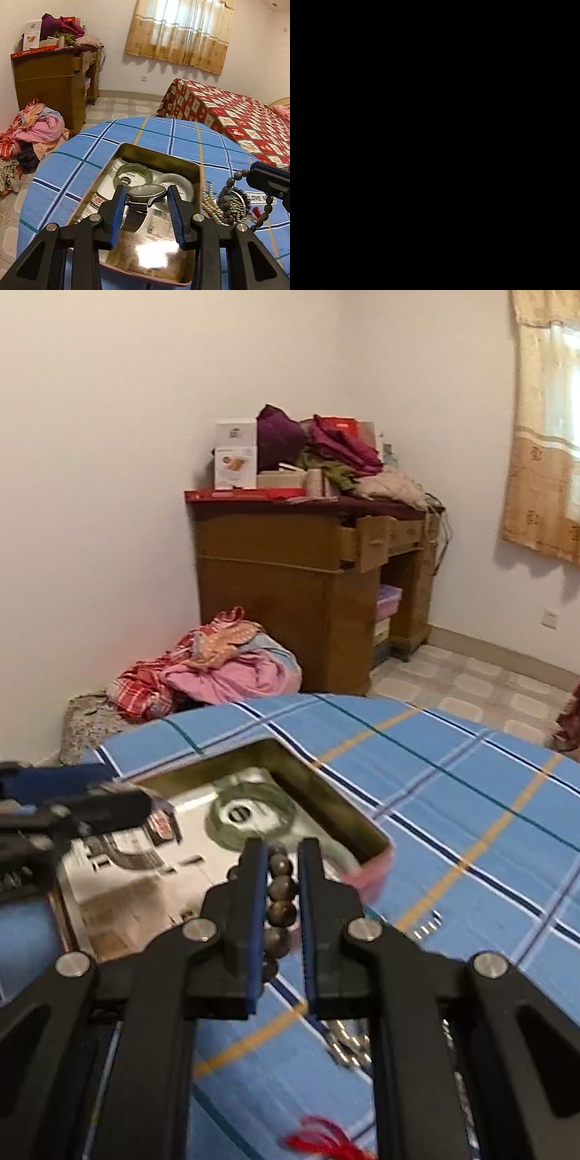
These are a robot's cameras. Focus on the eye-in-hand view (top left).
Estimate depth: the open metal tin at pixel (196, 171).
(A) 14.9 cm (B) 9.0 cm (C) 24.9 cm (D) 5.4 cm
(C) 24.9 cm
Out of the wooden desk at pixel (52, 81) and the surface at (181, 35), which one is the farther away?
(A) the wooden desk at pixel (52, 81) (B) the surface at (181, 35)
(B) the surface at (181, 35)
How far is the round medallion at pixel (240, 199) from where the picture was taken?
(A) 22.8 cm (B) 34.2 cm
(A) 22.8 cm
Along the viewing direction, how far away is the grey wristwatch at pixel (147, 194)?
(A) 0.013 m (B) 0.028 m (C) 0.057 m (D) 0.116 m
(D) 0.116 m
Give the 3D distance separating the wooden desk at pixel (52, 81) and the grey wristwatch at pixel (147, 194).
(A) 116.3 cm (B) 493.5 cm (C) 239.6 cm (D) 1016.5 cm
(A) 116.3 cm
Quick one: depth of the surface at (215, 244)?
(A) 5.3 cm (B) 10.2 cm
(A) 5.3 cm
